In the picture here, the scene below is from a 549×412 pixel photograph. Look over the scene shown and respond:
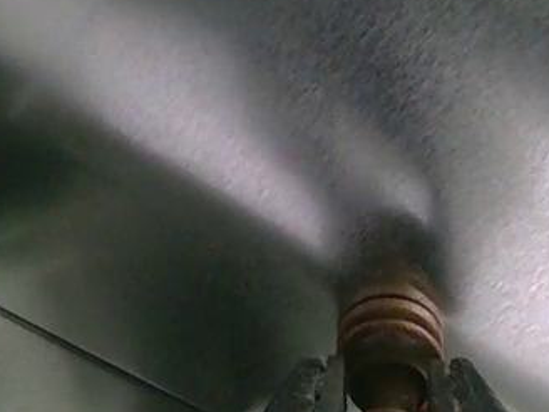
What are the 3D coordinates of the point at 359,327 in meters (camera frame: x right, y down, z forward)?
(0.012, 0.016, 0.099)

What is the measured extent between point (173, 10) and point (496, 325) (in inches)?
2.48

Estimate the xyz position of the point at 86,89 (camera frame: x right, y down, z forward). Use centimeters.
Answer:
(-2.3, -1.5, 9.5)

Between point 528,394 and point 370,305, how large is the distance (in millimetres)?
31

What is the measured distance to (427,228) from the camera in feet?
0.32

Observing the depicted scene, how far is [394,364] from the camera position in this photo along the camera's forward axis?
9.4 centimetres

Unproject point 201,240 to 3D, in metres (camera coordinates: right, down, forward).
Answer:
(-0.010, 0.005, 0.105)

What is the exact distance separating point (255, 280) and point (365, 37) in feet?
0.13

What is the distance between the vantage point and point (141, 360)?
0.12 m

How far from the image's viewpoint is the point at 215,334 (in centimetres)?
11.5

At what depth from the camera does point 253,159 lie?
96mm

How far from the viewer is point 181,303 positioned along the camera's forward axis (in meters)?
0.11

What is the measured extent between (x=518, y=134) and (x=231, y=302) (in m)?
0.05

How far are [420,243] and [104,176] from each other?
44 millimetres

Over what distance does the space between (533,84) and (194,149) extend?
0.04m

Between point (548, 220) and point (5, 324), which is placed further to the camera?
point (5, 324)

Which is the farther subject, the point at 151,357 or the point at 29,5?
the point at 151,357

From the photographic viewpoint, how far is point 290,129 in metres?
0.09

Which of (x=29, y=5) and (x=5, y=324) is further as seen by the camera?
(x=5, y=324)

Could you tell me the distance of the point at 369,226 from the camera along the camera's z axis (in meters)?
0.10

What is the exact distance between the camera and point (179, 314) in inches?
4.46
